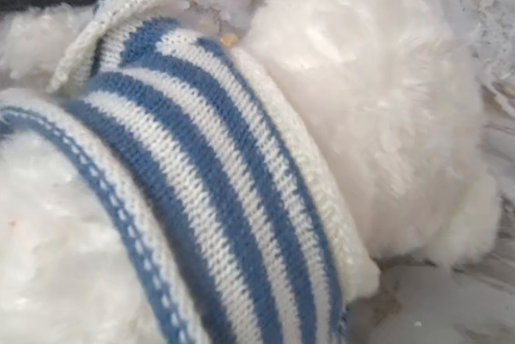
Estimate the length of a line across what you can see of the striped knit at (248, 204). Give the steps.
Actual size ≈ 6.0 cm
Edges: (135, 270), (323, 161)
Apparent size = √((323 − 135)² + (270 − 161)²) = 217 px
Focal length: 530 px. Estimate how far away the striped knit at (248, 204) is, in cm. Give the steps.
Depth = focal length × actual size / apparent size = 530 × 6.0 / 217 = 14.7 cm
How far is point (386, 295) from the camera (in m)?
0.248
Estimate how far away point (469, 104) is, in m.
0.191
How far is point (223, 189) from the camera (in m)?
0.136
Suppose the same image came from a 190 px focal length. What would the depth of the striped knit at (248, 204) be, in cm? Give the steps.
Depth = focal length × actual size / apparent size = 190 × 6.0 / 217 = 5.3 cm
